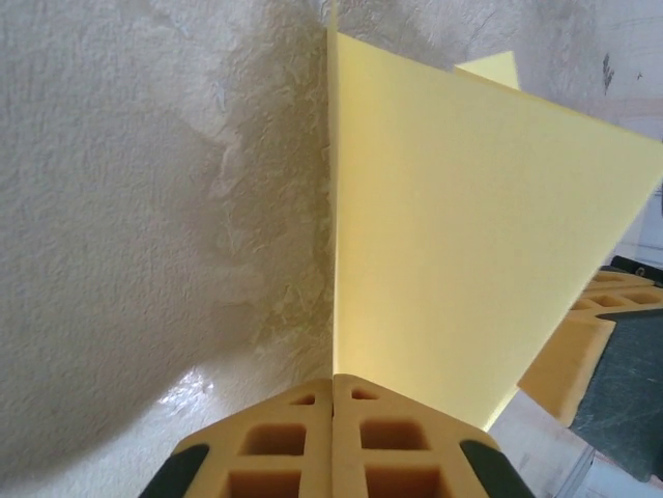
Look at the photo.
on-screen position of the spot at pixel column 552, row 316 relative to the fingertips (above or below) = above
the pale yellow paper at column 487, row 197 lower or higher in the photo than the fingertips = higher
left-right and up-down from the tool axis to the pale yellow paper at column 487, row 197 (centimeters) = 4 right and 4 up
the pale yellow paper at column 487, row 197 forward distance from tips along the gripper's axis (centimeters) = 4
